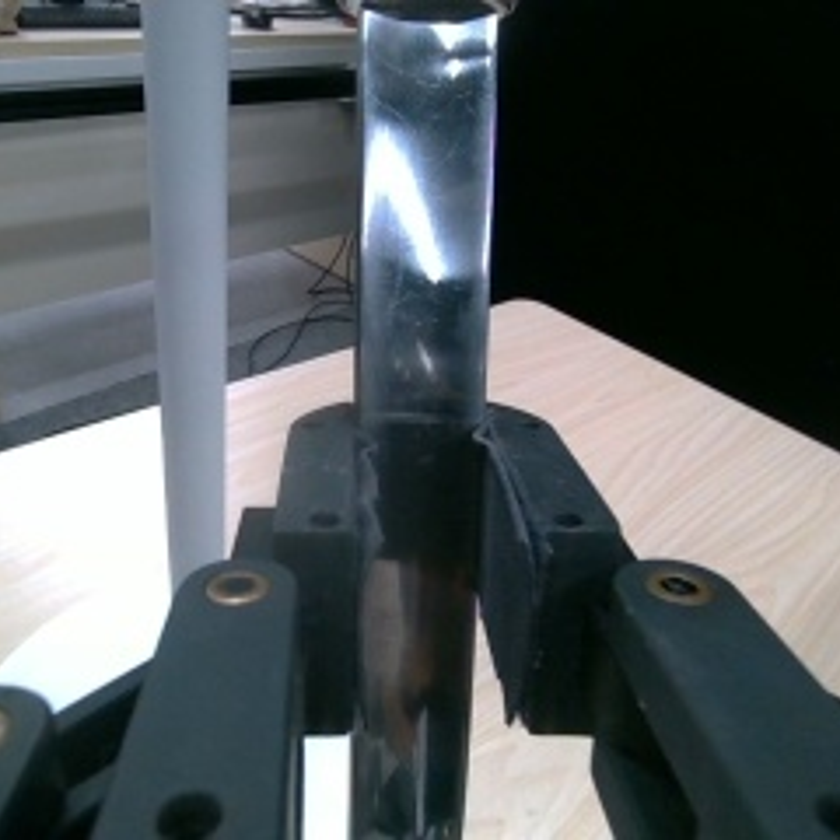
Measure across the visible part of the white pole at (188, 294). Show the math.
Real size ≈ 1.7 cm
Opposite edges: (159, 294), (225, 294)
Apparent size = 225 − 159 = 66 px
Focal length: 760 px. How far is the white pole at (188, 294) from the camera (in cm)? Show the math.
Distance = focal length × real size / apparent size = 760 × 1.7 / 66 = 19.6 cm
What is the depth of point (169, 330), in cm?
20.2
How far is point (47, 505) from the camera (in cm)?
45.3
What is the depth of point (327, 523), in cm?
8.0
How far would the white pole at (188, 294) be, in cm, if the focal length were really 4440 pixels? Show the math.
Distance = focal length × real size / apparent size = 4440 × 1.7 / 66 = 114.4 cm
